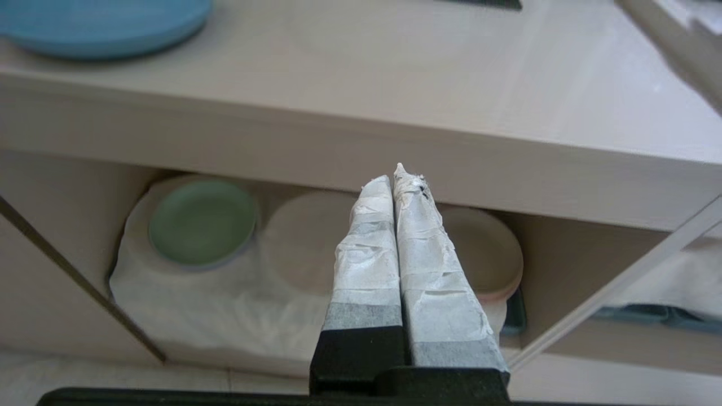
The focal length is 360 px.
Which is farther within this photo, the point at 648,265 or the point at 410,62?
the point at 648,265

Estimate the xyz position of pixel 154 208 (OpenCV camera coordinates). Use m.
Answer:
(-0.418, 0.008, 0.726)

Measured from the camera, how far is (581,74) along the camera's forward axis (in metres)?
0.385

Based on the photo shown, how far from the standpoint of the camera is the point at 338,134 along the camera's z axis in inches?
12.41

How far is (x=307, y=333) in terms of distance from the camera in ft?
2.262

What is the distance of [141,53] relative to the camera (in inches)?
12.55

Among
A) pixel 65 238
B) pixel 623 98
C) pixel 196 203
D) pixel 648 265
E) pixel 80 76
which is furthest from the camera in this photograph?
pixel 196 203

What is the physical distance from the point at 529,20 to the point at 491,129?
25.8cm

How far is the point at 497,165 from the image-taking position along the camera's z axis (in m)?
0.329

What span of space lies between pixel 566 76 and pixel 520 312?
47.4cm

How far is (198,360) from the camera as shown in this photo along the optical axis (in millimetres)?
932

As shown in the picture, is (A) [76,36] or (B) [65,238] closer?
(A) [76,36]

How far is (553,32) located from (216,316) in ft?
2.302

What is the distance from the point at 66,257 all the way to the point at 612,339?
1.015 m

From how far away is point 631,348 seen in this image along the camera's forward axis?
73.3cm

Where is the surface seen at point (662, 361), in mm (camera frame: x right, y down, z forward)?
(610, 319, 731)

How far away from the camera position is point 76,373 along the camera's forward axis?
953 mm
